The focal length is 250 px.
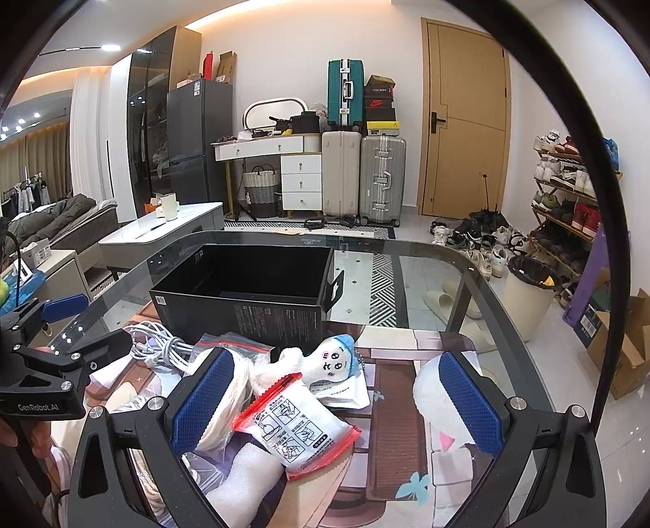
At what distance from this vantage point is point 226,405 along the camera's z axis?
14.4 cm

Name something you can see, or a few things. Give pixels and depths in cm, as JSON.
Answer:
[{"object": "red-edged packet", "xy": [299, 431], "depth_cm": 13.7}]

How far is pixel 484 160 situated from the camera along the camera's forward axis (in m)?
1.907

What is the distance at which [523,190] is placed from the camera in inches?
65.83

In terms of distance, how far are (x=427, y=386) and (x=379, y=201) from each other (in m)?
1.813

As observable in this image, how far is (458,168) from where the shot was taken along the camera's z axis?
2.014m

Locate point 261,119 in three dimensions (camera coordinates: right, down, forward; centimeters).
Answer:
(-71.8, -154.9, 193.6)

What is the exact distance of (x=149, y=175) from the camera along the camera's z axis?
2.007 metres

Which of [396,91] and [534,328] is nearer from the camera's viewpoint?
[534,328]

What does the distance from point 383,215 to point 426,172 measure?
2.425 ft

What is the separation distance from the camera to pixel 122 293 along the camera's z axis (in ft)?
1.165

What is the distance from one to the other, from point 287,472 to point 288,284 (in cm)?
22.4

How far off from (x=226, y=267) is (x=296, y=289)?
0.099 metres

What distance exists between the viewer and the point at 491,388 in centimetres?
7.0

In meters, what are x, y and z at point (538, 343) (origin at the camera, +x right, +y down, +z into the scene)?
(0.868, 0.267, 0.791)

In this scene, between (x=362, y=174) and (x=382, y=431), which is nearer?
(x=382, y=431)

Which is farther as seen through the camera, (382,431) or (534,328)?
(534,328)

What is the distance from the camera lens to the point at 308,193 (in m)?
1.942
